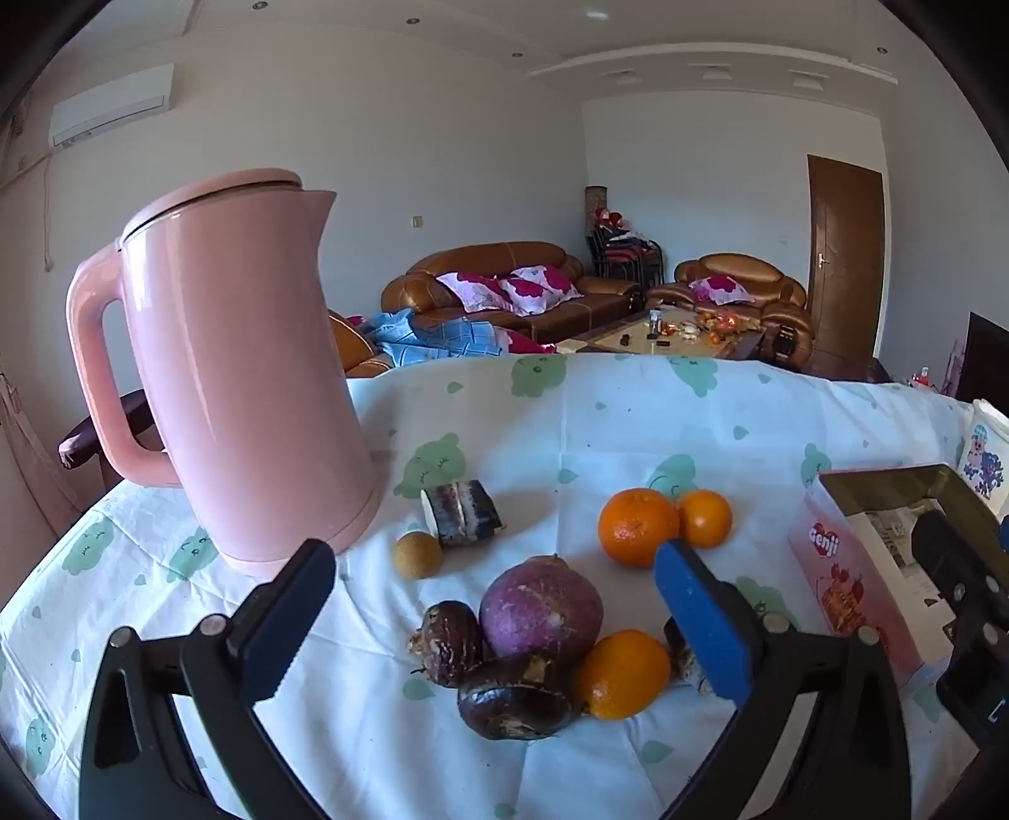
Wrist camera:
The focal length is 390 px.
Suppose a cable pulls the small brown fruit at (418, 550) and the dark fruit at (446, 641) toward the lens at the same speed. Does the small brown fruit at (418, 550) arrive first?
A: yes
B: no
B
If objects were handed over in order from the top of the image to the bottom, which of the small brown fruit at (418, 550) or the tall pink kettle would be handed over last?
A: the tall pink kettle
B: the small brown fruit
B
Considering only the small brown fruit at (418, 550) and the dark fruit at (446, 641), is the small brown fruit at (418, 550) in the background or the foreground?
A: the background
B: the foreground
A
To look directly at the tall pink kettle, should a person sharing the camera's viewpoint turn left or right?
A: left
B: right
A
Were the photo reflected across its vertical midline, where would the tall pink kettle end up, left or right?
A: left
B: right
B
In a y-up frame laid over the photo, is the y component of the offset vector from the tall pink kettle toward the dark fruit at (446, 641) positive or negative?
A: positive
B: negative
B
